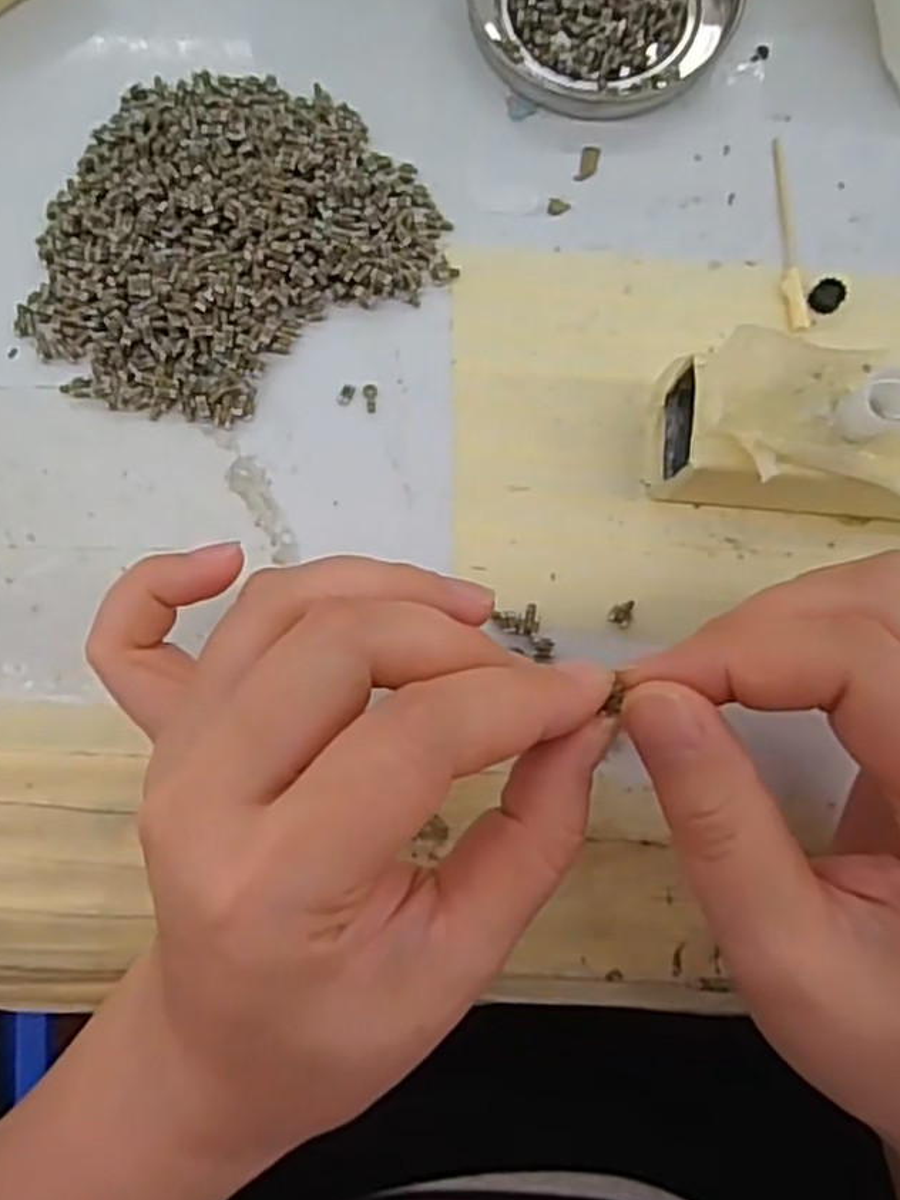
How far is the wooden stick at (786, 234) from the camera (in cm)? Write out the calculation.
Opposite edges: (773, 140), (804, 333)
Physical span ≈ 5.6 cm
Span in the image = sqrt((804 - 773)^2 + (333 - 140)^2) = 195 px
Focal length ≈ 910 px
Distance = focal length * physical span / span in the image = 910 * 5.6 / 195 = 26.1 cm
